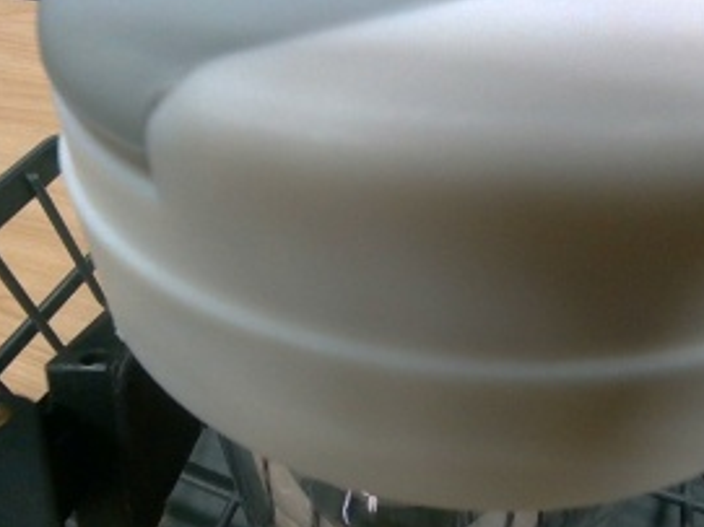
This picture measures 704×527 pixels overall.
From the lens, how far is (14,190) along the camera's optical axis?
144 millimetres

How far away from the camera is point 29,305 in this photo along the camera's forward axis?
0.157 metres

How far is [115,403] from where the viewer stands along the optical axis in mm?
69

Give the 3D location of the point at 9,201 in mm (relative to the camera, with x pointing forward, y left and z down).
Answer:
(143, 86, -16)

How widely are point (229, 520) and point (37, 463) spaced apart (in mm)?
119

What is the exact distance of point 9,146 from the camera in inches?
12.58

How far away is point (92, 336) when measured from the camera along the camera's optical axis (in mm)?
75

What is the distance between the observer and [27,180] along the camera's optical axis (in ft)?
0.480

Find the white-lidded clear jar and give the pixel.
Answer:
(481, 242)

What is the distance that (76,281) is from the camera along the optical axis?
17.6 centimetres

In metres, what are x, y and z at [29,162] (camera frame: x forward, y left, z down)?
(0.146, 0.082, -0.026)

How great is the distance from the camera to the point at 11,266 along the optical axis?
257mm
